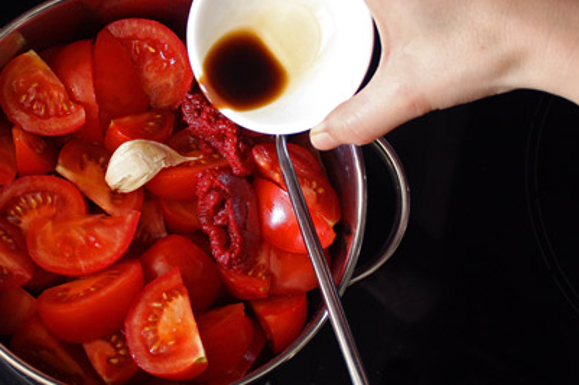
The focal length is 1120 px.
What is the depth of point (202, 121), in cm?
62.7
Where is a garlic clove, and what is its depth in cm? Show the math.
Location: (139, 163)
Edges: (106, 176), (194, 157)
Span in pixels = √((194 − 106)² + (176 − 157)²) = 90 px
True span ≈ 4.8 cm
Distance from the camera = focal length × true span ÷ span in pixels = 1120 × 4.8 ÷ 90 = 59.7 cm
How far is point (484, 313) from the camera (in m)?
0.675
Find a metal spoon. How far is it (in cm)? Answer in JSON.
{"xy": [325, 283], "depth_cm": 57.2}
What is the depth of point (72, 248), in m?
0.604
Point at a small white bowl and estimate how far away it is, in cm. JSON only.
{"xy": [286, 31], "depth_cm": 62.4}
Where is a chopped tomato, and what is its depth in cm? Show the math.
Location: (165, 330)
Edges: (156, 279), (173, 379)
Span in pixels = √((173 − 156)² + (379 − 279)²) = 101 px
True span ≈ 5.4 cm
Distance from the camera = focal length × true span ÷ span in pixels = 1120 × 5.4 ÷ 101 = 59.9 cm
